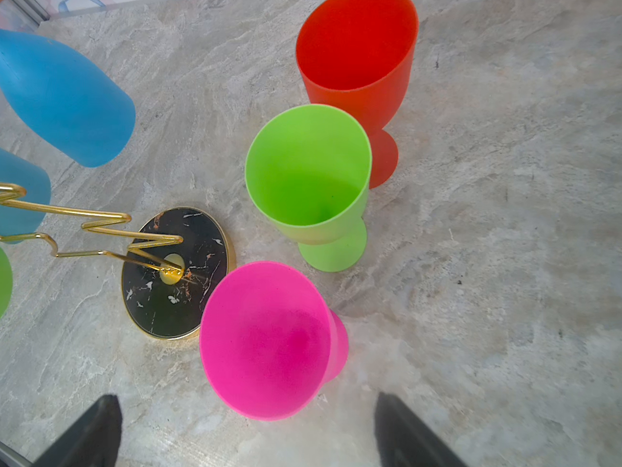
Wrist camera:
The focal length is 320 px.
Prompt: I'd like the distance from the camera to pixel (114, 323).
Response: around 38.7 centimeters

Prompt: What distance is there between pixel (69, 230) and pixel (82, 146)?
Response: around 27.1 centimeters

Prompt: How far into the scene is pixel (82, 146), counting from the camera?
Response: around 25.0 centimeters

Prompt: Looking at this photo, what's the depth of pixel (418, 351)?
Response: around 32.8 centimeters

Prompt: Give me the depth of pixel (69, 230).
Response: around 44.4 centimeters

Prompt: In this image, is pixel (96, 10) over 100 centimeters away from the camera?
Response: no

